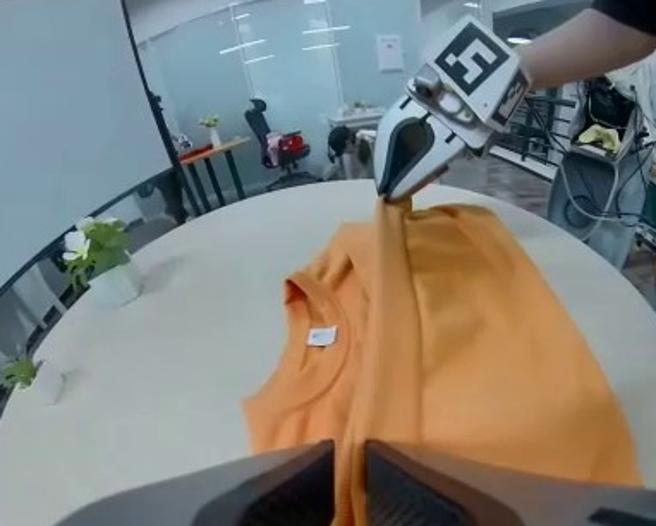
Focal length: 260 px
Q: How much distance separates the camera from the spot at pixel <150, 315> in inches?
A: 13.3 in
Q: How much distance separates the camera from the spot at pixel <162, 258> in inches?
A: 19.5 in
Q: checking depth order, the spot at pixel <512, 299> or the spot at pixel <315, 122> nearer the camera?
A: the spot at pixel <512, 299>
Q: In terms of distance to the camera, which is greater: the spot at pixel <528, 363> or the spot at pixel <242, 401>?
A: the spot at pixel <242, 401>
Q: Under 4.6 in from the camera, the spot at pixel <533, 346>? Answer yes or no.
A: no
